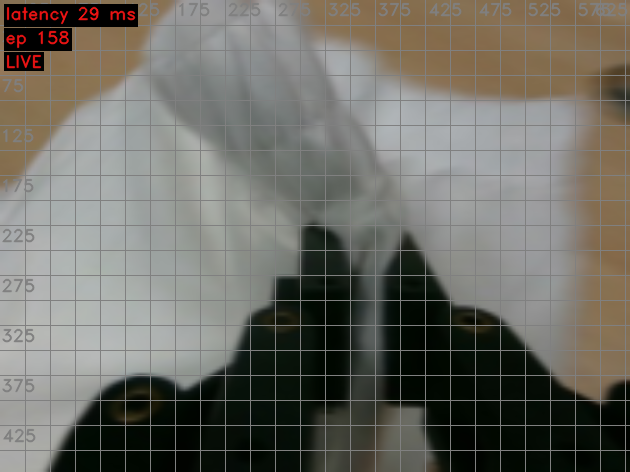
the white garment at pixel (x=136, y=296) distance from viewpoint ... 159 mm
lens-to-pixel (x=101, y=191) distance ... 180 mm
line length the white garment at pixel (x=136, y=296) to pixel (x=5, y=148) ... 104 mm
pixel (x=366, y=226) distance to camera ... 101 mm
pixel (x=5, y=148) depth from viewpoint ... 193 mm
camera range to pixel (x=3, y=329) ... 145 mm
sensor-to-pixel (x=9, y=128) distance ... 199 mm
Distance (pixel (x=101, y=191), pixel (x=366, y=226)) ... 131 mm
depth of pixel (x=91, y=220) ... 174 mm
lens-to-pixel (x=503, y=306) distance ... 163 mm
